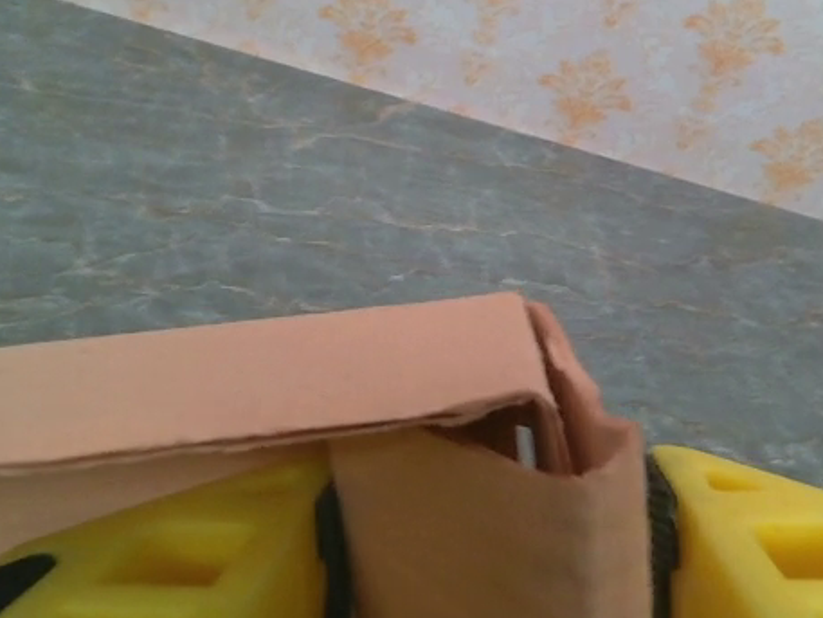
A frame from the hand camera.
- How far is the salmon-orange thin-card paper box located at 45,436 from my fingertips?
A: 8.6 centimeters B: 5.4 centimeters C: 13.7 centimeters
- B: 5.4 centimeters
